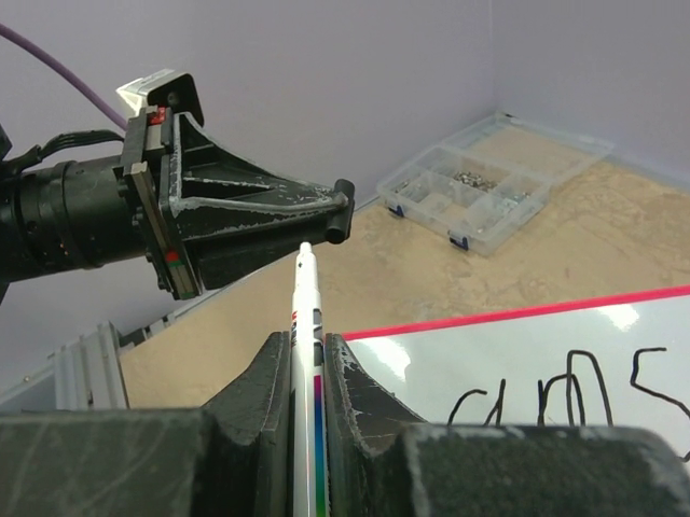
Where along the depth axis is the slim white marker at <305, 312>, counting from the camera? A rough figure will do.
15 cm
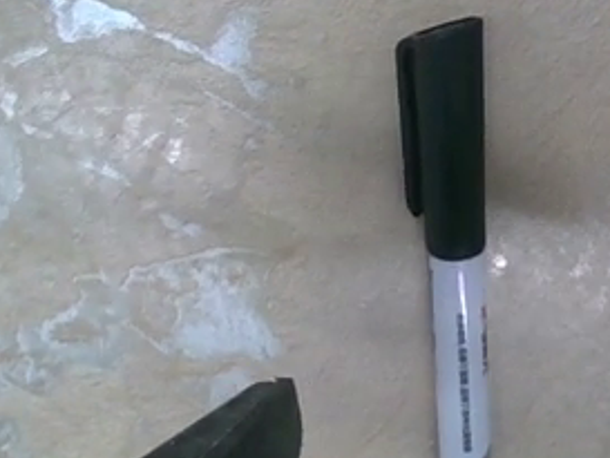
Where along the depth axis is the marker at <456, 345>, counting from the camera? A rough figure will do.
18 cm
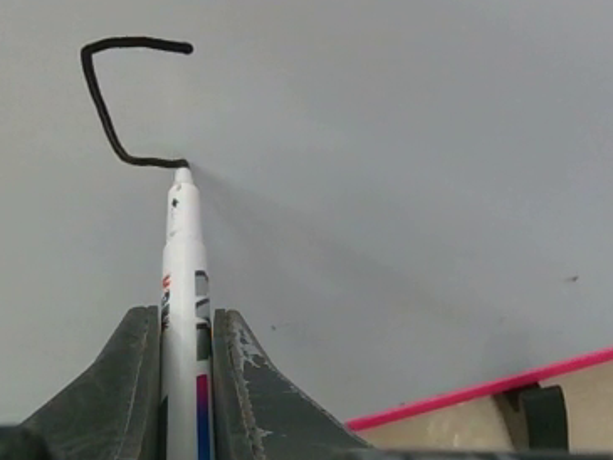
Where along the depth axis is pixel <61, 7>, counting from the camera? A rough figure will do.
15 cm
